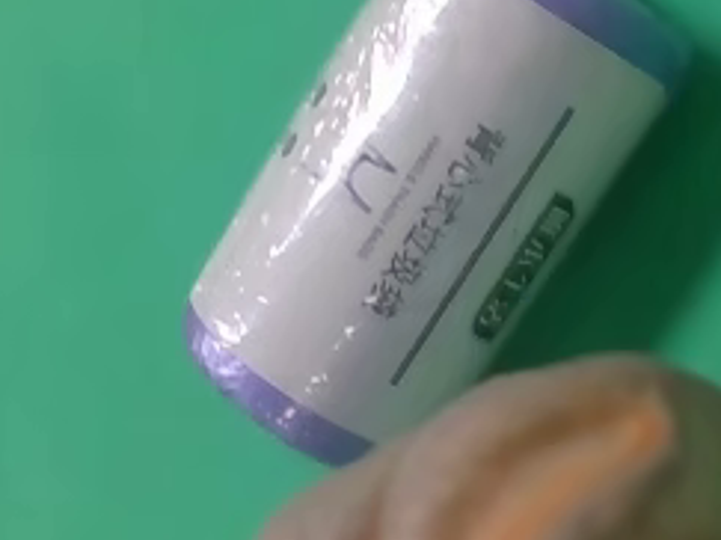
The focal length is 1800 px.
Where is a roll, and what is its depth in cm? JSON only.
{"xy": [464, 132], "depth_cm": 36.1}
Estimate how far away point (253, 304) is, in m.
0.371
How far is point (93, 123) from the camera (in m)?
0.524
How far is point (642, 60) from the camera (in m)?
0.368
